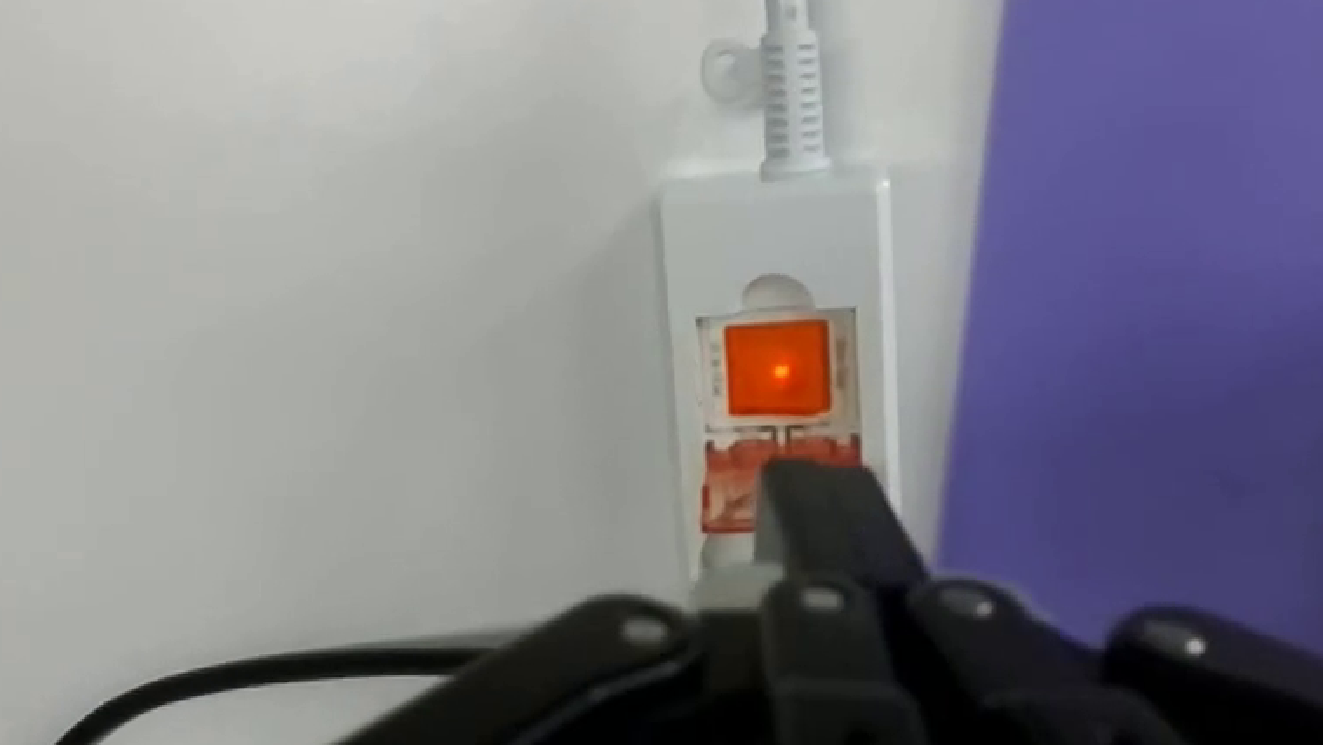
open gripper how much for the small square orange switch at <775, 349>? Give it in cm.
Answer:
2.1 cm.
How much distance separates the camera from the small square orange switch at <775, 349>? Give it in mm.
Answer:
267 mm.
